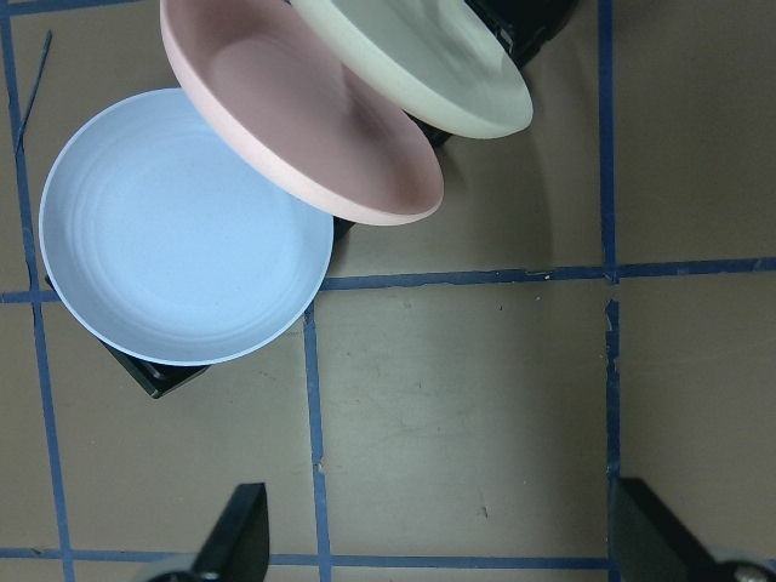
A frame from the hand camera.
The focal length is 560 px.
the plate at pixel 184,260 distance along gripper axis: 0.290 metres.
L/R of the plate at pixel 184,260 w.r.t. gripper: Left.
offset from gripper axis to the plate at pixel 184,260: Left: 0.178 metres / up: 0.051 metres.
